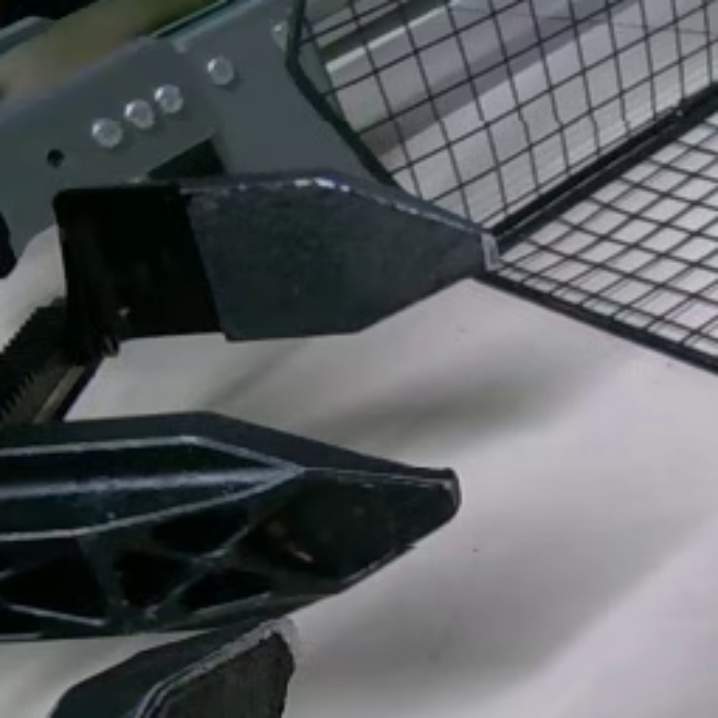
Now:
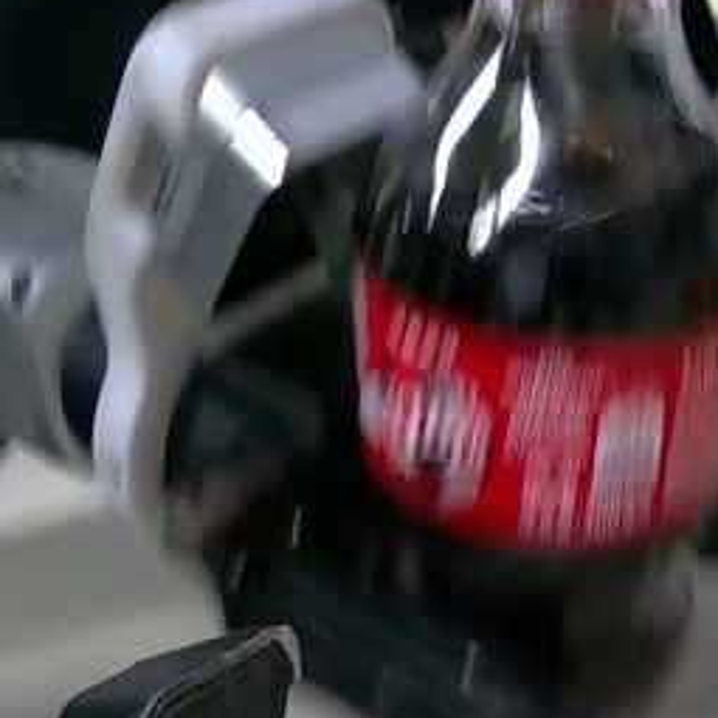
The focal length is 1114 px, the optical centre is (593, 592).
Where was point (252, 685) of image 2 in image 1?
on the gripper
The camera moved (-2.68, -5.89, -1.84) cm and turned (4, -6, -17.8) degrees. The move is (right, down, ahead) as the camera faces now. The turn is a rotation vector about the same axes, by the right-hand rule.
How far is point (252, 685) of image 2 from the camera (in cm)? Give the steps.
Same point in image 1: it moves with the camera, so can't triangulate
Depth by eye ≈ 9.1 cm
